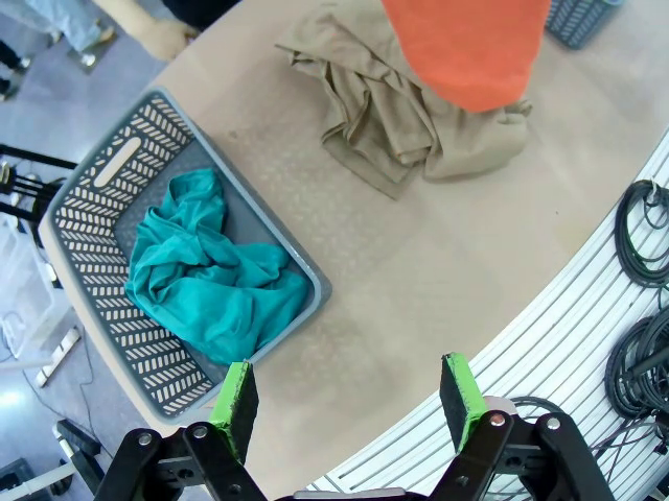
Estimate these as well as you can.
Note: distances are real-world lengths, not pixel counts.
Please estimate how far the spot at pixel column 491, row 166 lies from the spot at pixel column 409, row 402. It's about 28.4cm.
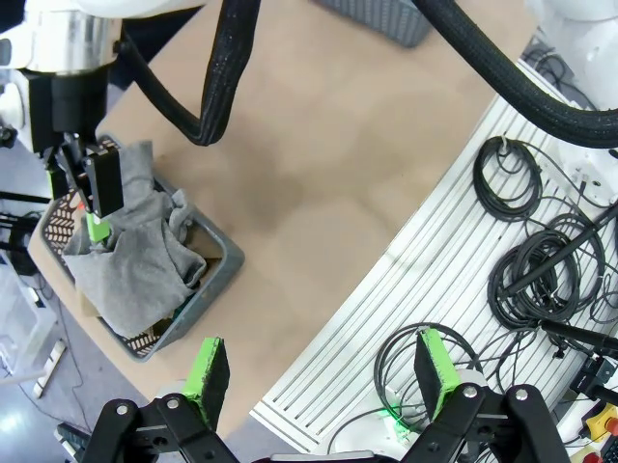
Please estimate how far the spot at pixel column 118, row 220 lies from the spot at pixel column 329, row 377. It's about 49.4cm.
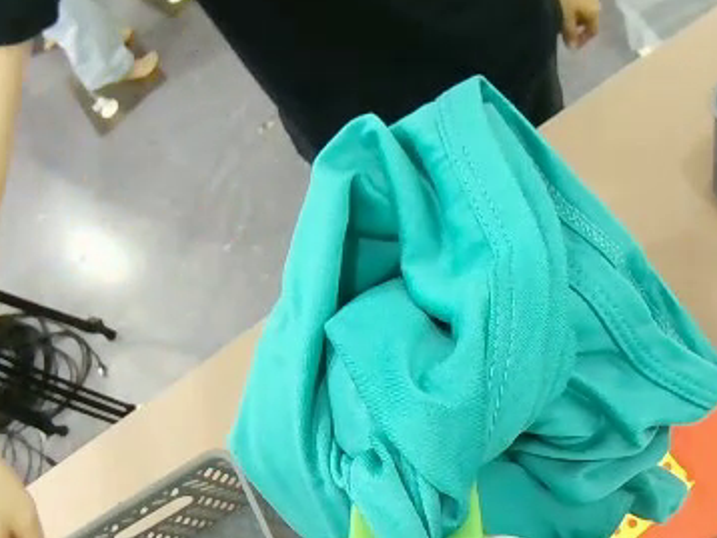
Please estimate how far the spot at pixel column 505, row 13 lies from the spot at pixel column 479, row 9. It's about 3.9cm.
